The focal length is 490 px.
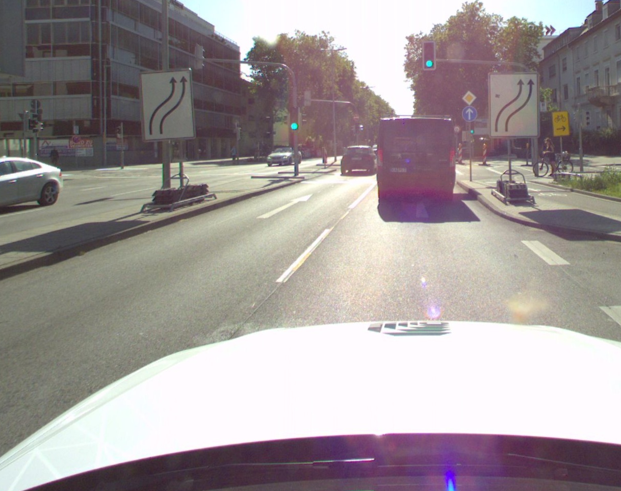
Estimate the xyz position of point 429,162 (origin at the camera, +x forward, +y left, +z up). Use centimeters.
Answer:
(1177, -293, 195)

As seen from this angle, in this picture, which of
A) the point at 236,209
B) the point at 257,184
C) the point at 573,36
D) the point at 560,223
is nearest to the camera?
the point at 560,223

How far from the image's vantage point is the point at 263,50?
6756 cm

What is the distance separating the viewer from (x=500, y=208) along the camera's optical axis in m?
10.1

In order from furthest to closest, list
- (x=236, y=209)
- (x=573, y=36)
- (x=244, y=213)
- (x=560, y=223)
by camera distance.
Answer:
(x=573, y=36) > (x=236, y=209) > (x=244, y=213) > (x=560, y=223)

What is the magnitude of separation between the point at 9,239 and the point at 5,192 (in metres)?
6.83

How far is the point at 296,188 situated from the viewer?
17.1 metres

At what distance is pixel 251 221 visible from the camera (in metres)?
10.2

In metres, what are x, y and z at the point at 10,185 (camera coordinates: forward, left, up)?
(14.64, 7.68, 1.69)

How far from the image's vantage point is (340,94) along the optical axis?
75.9 metres

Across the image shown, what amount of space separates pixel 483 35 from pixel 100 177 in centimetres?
4818

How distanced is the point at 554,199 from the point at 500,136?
2.13 metres

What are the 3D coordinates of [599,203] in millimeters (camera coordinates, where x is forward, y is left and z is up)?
(10640, -6744, 824)

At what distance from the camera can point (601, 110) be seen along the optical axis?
39.6m

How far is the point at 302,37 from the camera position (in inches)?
2765

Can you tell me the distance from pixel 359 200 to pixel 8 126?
145ft

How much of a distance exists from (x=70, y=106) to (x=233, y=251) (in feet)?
145

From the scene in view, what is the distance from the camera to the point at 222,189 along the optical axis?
16.8 meters

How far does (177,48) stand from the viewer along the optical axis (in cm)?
5632

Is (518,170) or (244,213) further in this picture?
(518,170)

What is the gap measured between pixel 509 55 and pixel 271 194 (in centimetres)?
5446

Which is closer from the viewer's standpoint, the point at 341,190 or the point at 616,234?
the point at 616,234

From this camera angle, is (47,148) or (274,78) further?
(274,78)
